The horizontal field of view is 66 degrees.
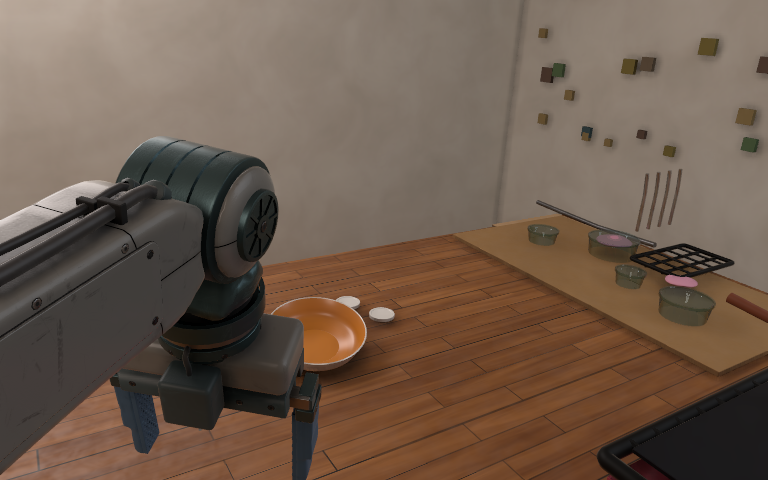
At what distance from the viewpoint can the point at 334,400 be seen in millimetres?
1238

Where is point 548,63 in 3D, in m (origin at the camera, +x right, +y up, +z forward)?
(0.967, 1.037, 3.462)

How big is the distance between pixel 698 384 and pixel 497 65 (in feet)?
8.676

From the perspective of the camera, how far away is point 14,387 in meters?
0.194

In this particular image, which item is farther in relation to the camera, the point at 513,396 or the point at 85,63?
the point at 85,63

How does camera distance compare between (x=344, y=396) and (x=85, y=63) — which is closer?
(x=344, y=396)

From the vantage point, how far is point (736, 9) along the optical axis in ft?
8.328

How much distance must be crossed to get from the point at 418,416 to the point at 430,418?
0.081 feet

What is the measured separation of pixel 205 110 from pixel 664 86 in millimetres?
2214

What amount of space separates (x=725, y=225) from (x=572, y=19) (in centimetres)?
139.0

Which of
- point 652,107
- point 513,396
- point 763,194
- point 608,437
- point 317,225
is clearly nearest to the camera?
point 608,437

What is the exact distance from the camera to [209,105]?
2786mm

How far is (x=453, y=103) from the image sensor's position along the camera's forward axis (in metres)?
3.528

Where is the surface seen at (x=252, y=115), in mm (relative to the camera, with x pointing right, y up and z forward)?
(-649, 615, 2910)

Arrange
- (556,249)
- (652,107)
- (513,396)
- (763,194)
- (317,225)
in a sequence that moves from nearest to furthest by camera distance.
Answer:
(513,396) < (556,249) < (763,194) < (652,107) < (317,225)

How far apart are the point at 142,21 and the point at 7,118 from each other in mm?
676

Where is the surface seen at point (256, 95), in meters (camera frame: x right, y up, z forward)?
(-0.625, 0.708, 2.888)

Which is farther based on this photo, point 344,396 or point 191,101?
point 191,101

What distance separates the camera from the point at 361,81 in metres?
3.161

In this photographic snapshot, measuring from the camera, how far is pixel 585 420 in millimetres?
1219

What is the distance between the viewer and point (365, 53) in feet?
10.235

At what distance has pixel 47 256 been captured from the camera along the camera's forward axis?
0.672 ft

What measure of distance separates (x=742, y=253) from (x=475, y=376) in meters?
1.943
